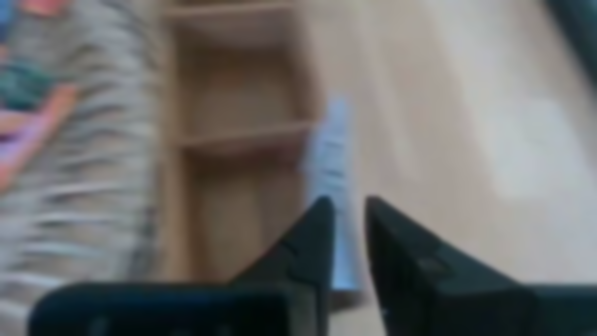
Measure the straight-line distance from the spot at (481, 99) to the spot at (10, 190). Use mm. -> 288 millimeters
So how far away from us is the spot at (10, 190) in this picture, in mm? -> 185 millimeters
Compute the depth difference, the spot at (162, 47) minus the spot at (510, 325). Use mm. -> 183 millimeters
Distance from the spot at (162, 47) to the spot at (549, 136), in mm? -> 264 millimeters
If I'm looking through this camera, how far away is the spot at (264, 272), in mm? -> 62 millimeters
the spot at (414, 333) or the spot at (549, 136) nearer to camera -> The spot at (414, 333)
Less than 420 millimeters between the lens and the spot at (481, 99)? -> Yes
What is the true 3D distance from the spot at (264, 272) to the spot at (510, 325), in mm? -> 38 millimeters
